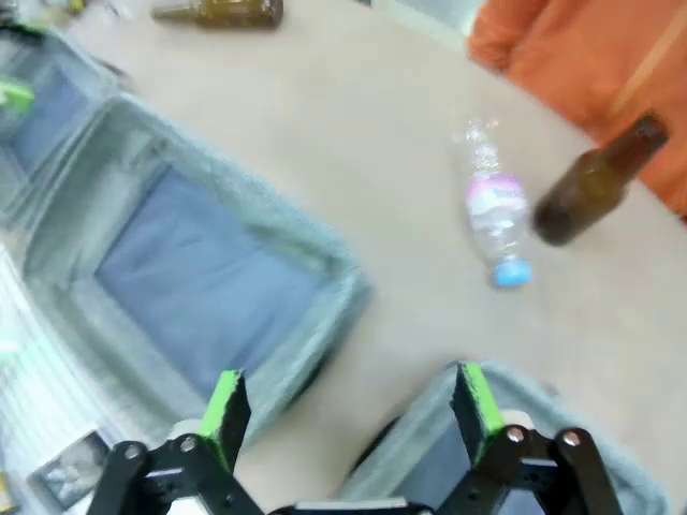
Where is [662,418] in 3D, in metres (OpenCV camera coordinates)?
(0.358, 0.172, 0.301)

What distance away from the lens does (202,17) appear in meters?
0.427

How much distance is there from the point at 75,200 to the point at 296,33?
341 millimetres

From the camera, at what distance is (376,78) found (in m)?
0.420

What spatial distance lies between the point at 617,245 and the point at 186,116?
0.528 metres

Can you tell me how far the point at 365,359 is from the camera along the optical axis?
1.136ft

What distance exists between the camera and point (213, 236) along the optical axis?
1.229ft

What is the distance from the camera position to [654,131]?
19.9cm

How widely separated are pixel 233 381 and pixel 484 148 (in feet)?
1.201

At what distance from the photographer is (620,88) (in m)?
0.340

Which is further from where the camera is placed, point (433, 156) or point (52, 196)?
point (433, 156)

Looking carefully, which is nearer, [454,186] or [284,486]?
[284,486]

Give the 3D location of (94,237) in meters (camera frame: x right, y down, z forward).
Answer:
(-0.278, -0.031, 0.370)

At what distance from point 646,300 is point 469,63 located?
0.355 m

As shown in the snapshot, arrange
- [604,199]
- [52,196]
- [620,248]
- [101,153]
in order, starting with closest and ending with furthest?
[604,199] → [52,196] → [101,153] → [620,248]

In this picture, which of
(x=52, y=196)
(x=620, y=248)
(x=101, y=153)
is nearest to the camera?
(x=52, y=196)

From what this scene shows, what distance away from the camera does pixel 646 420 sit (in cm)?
30.4

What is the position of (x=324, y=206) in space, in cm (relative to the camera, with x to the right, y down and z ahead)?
(-1.9, -5.9, 38.3)

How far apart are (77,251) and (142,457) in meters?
0.371

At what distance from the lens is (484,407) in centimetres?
11.2

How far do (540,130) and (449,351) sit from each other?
0.914 ft

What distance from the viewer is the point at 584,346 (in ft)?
1.091

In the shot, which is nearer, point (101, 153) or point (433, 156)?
point (101, 153)
